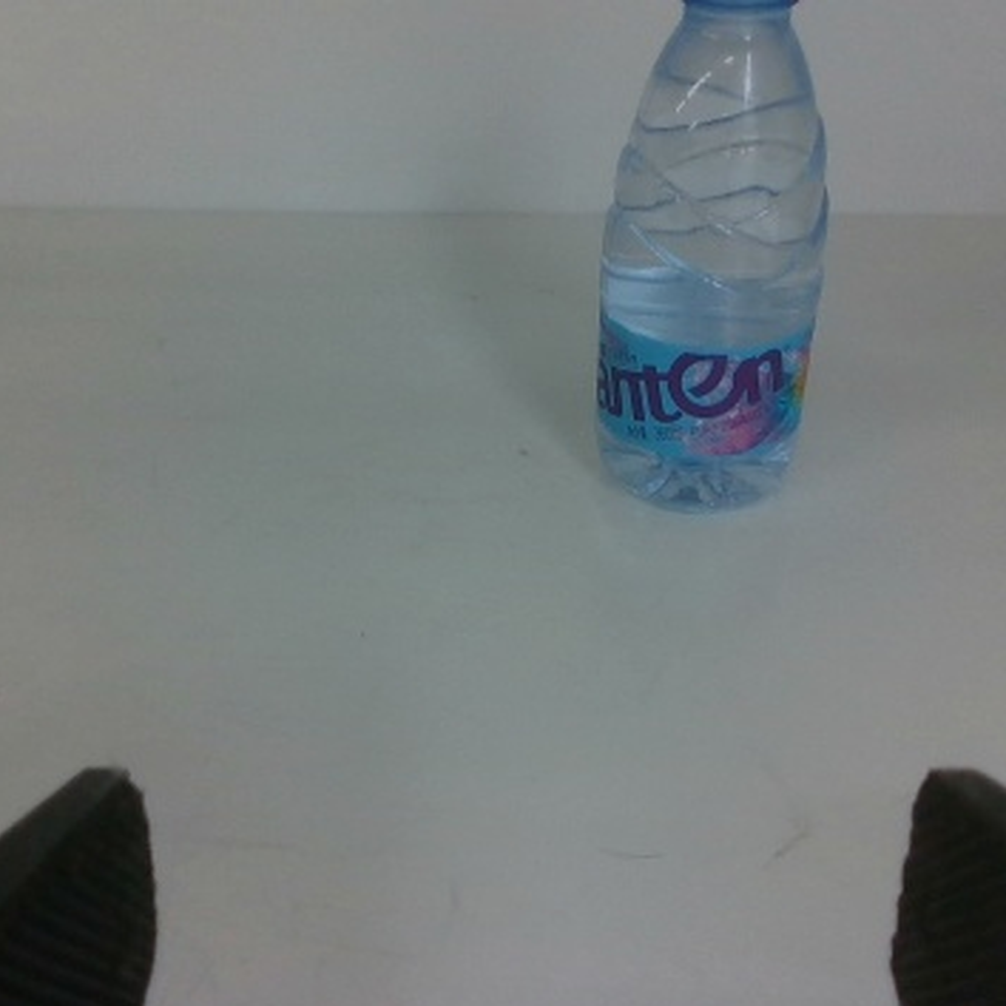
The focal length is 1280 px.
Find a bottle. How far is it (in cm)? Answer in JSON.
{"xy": [720, 214], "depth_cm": 35.2}
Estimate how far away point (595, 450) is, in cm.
44.1
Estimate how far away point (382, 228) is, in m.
0.603
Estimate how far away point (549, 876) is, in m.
0.291
